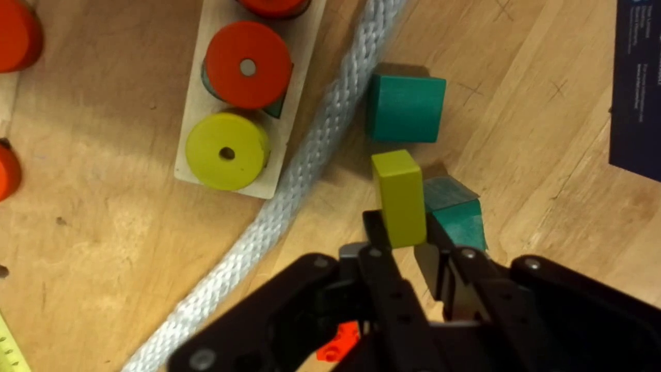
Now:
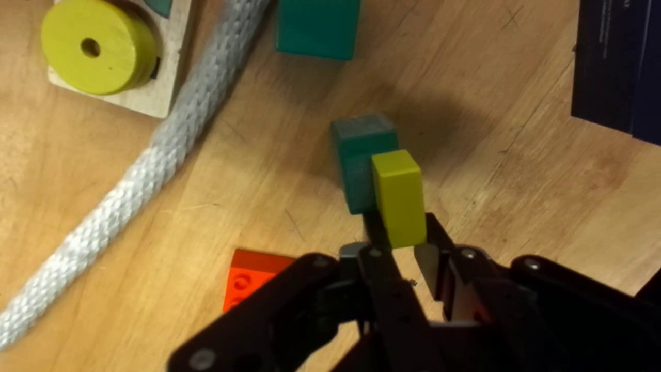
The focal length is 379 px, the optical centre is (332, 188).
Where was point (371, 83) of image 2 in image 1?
[441, 152]
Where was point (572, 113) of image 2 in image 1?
[610, 162]
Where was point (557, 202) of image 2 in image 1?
[599, 236]
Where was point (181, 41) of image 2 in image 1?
[288, 135]
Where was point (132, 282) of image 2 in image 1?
hidden
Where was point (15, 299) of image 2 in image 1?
[130, 365]
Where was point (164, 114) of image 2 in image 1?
[271, 196]
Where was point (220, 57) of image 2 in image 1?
[322, 146]
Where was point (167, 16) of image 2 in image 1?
[278, 117]
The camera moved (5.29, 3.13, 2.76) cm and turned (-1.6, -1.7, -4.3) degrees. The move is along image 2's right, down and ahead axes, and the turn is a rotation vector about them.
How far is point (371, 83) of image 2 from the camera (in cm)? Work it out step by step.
Same point in image 1: (441, 152)
Lens distortion: small
Corrected for the turn = (441, 152) rotated by (1.6, 1.7, 4.3) degrees = (456, 150)
Shift in x = 456 - 371 = 85 px
Pixels from centre = 456 - 332 = 124 px
Depth = (focal length · move right - pixels from centre · move ahead) / shift = (379 · 5.29 - 124 · 2.76) / 85 = (2004.91 - 342.24) / 85 = 1662.67 / 85 = 19.6 cm
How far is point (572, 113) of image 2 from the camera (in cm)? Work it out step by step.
Same point in image 1: (610, 162)
Lens distortion: small
Corrected for the turn = (610, 162) rotated by (1.6, 1.7, 4.3) degrees = (630, 173)
Shift in y = 173 - 113 = 60 px
Pixels from centre = 173 - 188 = -15 px
Depth = (focal length · move down - pixels from centre · move ahead) / shift = (379 · 3.13 - (-15) · 2.76) / 60 = (1186.27 - (-41.4)) / 60 = 1227.67 / 60 = 20.5 cm
